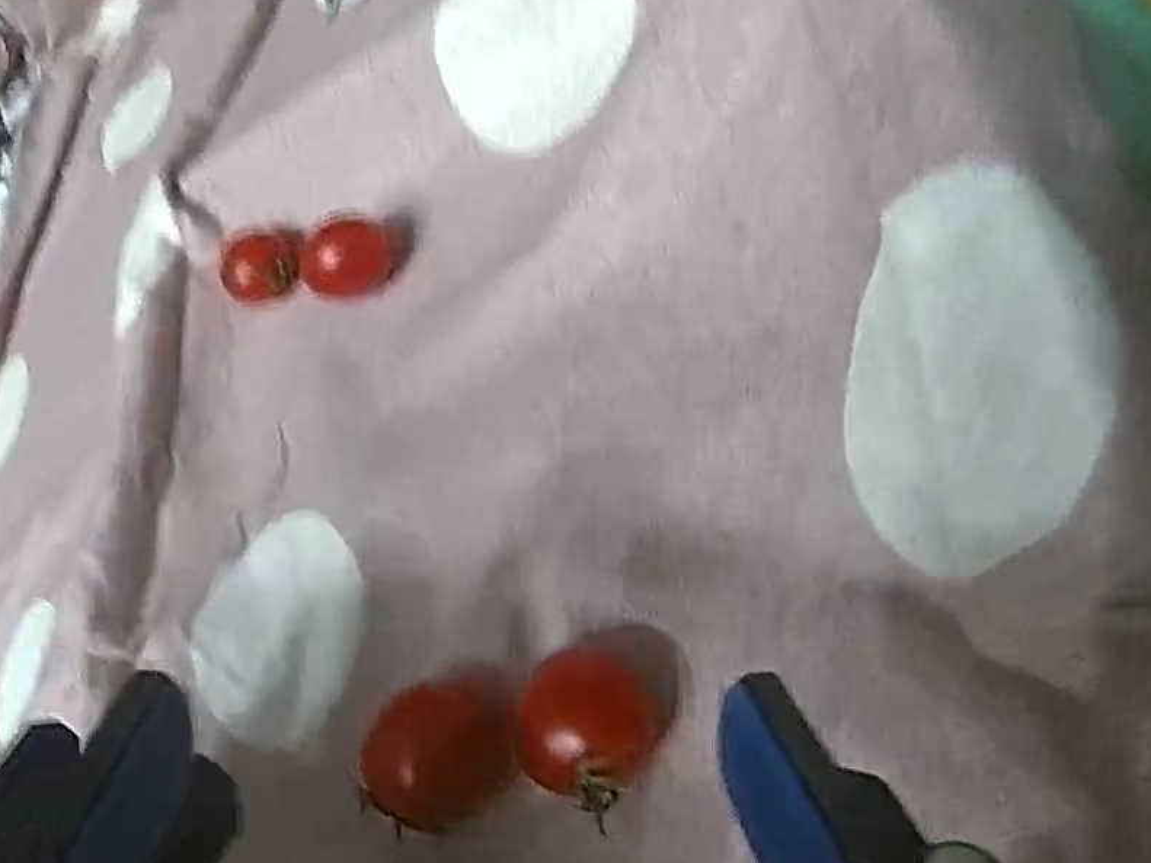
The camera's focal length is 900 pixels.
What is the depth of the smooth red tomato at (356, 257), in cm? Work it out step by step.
Physical size ≈ 3.0 cm
Edge pixels: (303, 257), (400, 257)
Apparent size = 400 - 303 = 97 px
Depth = focal length * physical size / apparent size = 900 * 3.0 / 97 = 27.8 cm
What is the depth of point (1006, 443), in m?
0.119
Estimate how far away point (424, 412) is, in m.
0.246
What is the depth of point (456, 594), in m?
0.217
